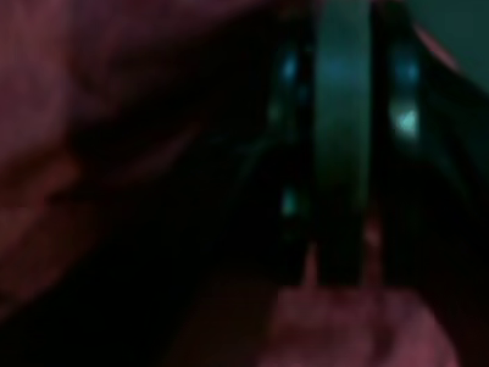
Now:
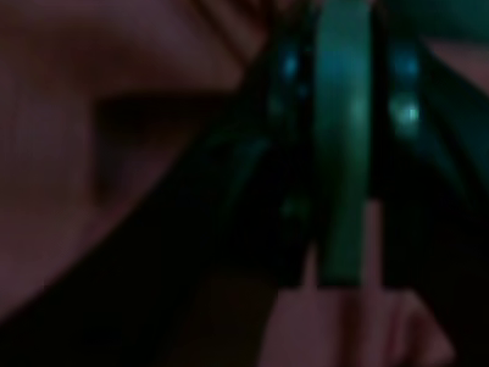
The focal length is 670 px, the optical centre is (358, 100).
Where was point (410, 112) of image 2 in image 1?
on the gripper
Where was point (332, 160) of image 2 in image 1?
on the gripper
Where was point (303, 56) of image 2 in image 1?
on the gripper
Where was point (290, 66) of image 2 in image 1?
on the gripper
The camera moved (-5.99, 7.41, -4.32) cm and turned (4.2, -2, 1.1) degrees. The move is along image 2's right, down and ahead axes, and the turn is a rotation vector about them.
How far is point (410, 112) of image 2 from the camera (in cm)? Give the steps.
Same point in image 1: it moves with the camera, so can't triangulate
Depth ≈ 8.5 cm
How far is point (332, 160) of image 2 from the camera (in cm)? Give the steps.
Same point in image 1: it moves with the camera, so can't triangulate
Depth ≈ 9.2 cm
